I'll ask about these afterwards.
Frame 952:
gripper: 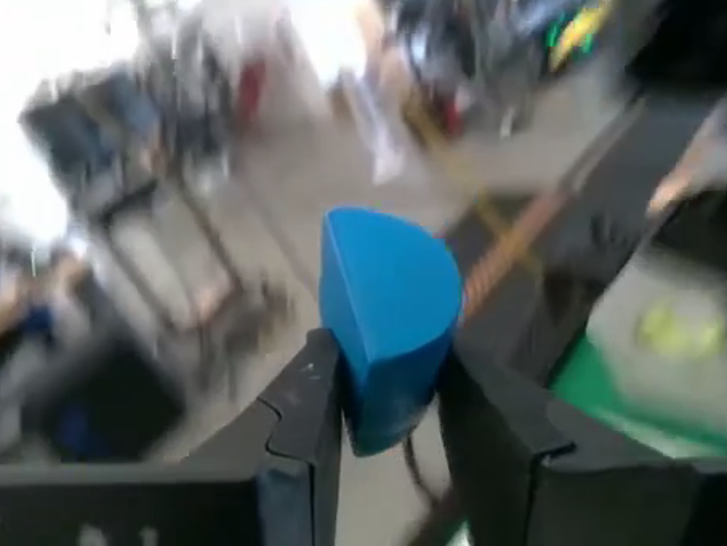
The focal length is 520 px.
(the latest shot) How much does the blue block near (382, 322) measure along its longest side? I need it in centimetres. ~4.4 cm
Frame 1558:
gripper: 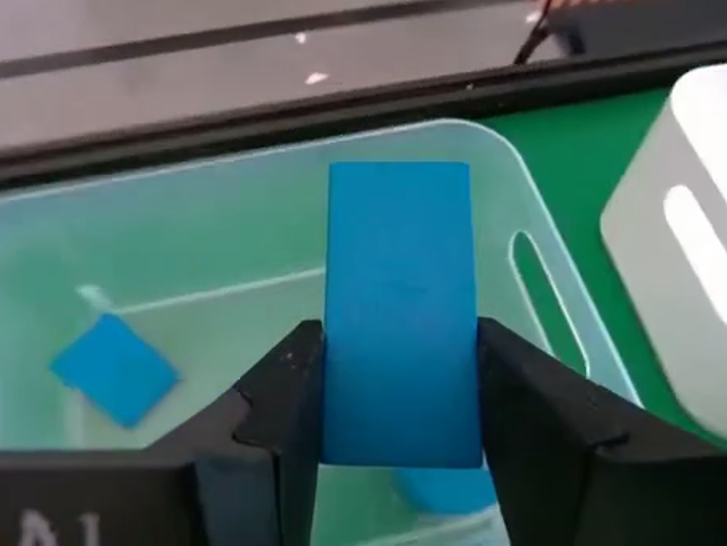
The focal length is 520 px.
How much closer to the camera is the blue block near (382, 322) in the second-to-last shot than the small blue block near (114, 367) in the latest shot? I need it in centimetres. 12.1 cm
